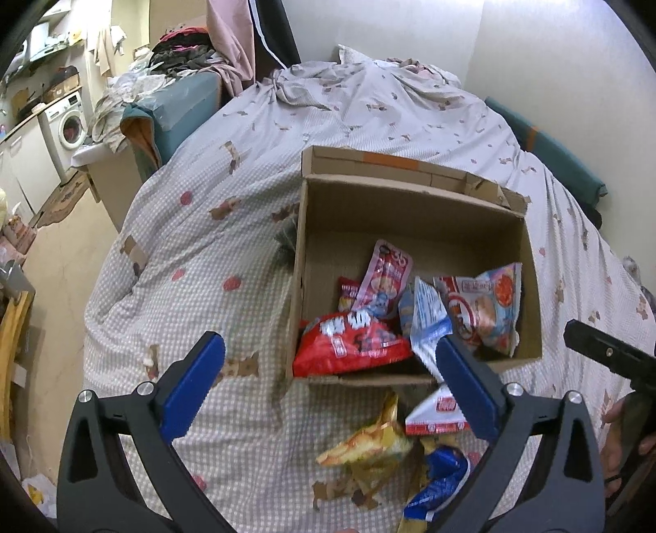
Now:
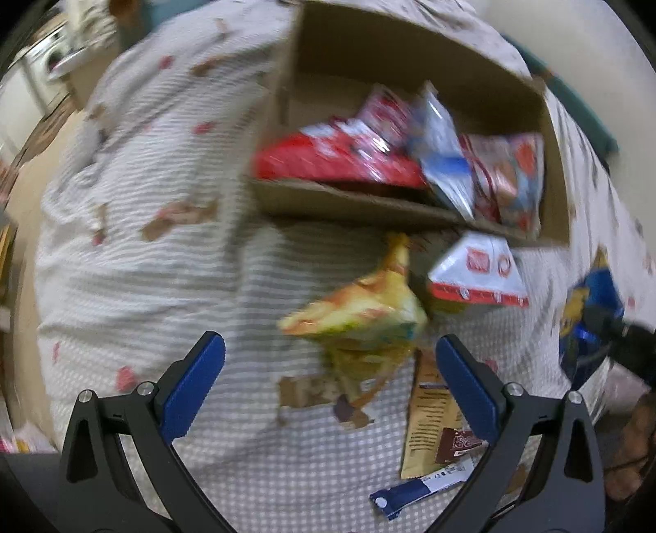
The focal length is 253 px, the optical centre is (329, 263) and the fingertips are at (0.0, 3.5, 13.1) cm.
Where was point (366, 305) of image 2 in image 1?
[370, 446]
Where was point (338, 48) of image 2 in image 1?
[342, 215]
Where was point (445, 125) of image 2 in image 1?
[428, 303]
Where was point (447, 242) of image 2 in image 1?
[426, 389]
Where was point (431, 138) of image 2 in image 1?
[417, 320]
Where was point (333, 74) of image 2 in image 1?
[339, 230]
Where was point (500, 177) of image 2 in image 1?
[481, 312]
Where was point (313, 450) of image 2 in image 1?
[339, 525]
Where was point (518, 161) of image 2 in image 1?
[496, 295]
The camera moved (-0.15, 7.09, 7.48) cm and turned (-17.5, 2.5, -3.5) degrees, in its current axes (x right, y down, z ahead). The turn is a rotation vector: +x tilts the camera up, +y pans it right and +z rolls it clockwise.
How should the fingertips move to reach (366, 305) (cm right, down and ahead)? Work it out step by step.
Same point in image 1: (370, 446)
Lens distortion: too large to triangulate
Depth by eye ≈ 12.2 cm
Right of the camera = (x - centre x) * depth / focal length = (366 - 329) * 12.2 / 253 = 1.8 cm
Down from the camera = (y - centre y) * depth / focal length = (305 - 263) * 12.2 / 253 = 2.0 cm
From the fingertips = (right, down, depth) - fingertips = (1.8, 2.0, 12.2) - (0.0, 3.5, 13.1) = (1.8, -1.5, -0.9) cm
Would the fingertips close on that exact spot? maybe
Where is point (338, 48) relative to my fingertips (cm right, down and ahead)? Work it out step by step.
Same point in image 1: (342, 215)
Lens distortion: too large to triangulate
Depth by eye ≈ 18.3 cm
Right of the camera ≈ 0.9 cm
Down from the camera ≈ -21.1 cm
From the fingertips = (right, down, depth) - fingertips = (0.9, -21.1, 18.3) - (0.0, 3.5, 13.1) = (0.9, -24.6, 5.2) cm
Would the fingertips close on that exact spot? no
